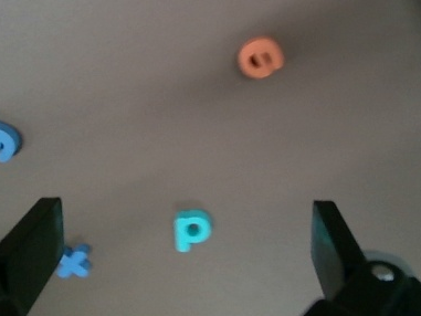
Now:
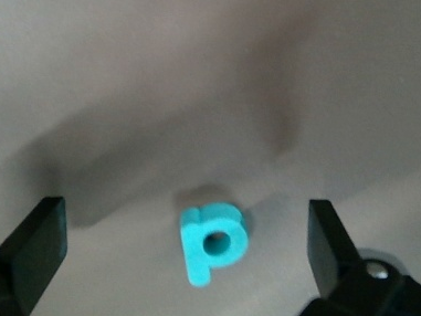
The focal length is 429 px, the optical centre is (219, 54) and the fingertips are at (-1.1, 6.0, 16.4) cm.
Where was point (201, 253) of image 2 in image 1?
[185, 234]
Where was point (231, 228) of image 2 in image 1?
[201, 222]
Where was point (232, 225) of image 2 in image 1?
[202, 221]
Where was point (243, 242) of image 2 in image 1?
[208, 230]
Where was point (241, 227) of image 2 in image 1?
[207, 222]
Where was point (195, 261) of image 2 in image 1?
[181, 238]
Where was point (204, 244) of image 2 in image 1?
[186, 229]
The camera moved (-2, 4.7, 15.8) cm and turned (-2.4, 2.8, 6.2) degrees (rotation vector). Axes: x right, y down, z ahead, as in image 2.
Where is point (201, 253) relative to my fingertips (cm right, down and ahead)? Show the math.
In image 1: (185, 234)
Lens distortion: small
Corrected for the turn = (185, 234) rotated by (2.4, -2.8, -6.2) degrees = (183, 218)
Parallax in y = 218 − 253 = -35 px
Pixels from centre = 218 − 54 = 164 px
Depth = (focal length × move down − pixels from centre × move ahead) / parallax = (429 × 4.7 − 164 × 15.8) / (-35) = (2016.3 − 2591.2) / (-35) = -574.9 / (-35) = 16.4 cm
Right of the camera = (x − centre x) × depth / focal length = (201 − 219) × 16.4 / 429 = -0.7 cm
Down from the camera = (y − centre y) × depth / focal length = (253 − 54) × 16.4 / 429 = 7.6 cm
Offset = (right, down, depth) − fingertips = (-0.7, 7.6, 16.4) − (-1.1, 6.0, 16.4) = (0.4, 1.6, 0.0) cm
Between the fingers? maybe
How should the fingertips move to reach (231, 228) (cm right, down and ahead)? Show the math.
In image 1: (201, 222)
Lens distortion: small
Corrected for the turn = (201, 222) rotated by (2.4, -2.8, -6.2) degrees = (197, 204)
Parallax in x = 197 − 231 = -34 px
Pixels from centre = 197 − 219 = -22 px
Depth = (focal length × move right − pixels from centre × move ahead) / parallax = (429 × (-2) − (-22) × 15.8) / (-34) = (-858 − (-347.6)) / (-34) = -510.4 / (-34) = 15.0 cm
Right of the camera = (x − centre x) × depth / focal length = (231 − 219) × 15.0 / 429 = 0.4 cm
Down from the camera = (y − centre y) × depth / focal length = (228 − 54) × 15.0 / 429 = 6.1 cm
Offset = (right, down, depth) − fingertips = (0.4, 6.1, 15.0) − (-1.1, 6.0, 16.4) = (1.5, 0.1, -1.4) cm
Between the fingers? yes
